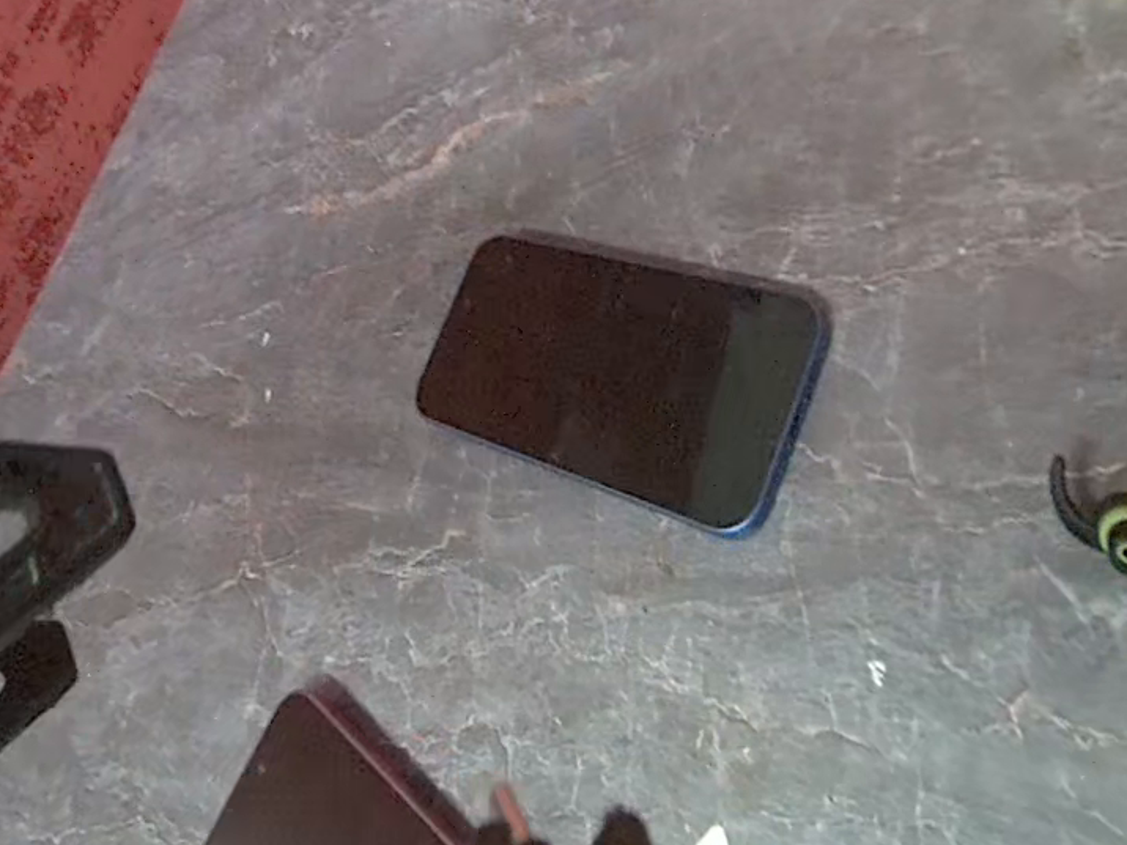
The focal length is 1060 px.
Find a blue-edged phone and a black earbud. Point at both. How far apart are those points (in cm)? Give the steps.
Blue-edged phone: at (631, 367), depth ≈ 34.1 cm
Black earbud: at (1126, 531), depth ≈ 23.7 cm
Offset across the image ≈ 10.5 cm
Depth offset = 34.1 − 23.7 = 10.4 cm
Straight-line distance = √(offset across the image² + depth offset²) = √(10.5² + 10.4²) = 14.8 cm
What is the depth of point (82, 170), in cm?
70.3
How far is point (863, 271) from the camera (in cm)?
31.8
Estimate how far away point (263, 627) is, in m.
0.404
